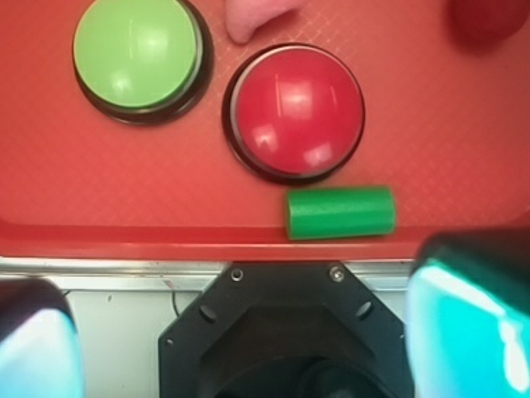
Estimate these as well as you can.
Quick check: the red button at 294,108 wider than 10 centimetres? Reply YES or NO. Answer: NO
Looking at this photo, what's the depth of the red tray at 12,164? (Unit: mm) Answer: 278 millimetres
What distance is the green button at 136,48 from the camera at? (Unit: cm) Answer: 24.9 centimetres
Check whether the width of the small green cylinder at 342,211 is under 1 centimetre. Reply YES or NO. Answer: NO
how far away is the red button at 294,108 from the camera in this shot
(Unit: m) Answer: 0.249 metres
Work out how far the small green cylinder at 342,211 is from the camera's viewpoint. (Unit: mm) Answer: 259 millimetres
